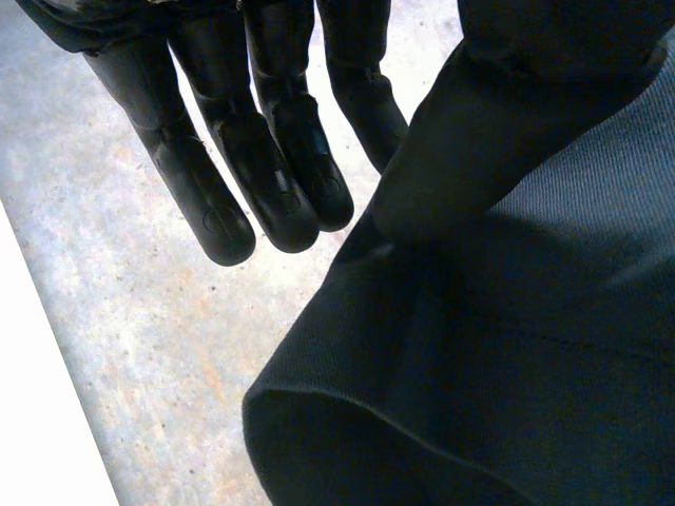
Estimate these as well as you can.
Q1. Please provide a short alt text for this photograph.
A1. A black robotic hand is seen with dark fabric above a pale, mottled surface.

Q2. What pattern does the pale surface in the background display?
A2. A speckled, mottled pattern

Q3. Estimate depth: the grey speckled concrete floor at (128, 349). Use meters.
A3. From the lens, the grey speckled concrete floor at (128, 349) is about 0.765 m away.

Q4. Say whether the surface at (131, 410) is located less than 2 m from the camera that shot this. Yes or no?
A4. Yes.

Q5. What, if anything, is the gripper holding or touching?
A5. The gripper appears to be touching a piece of dark fabric, with its thumb against the cloth.

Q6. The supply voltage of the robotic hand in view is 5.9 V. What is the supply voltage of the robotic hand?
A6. The supply voltage of the robotic hand is 5.9 V.

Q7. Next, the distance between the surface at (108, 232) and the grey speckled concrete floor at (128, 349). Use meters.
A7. Straight-line distance, the surface at (108, 232) to the grey speckled concrete floor at (128, 349): 0.237 m.

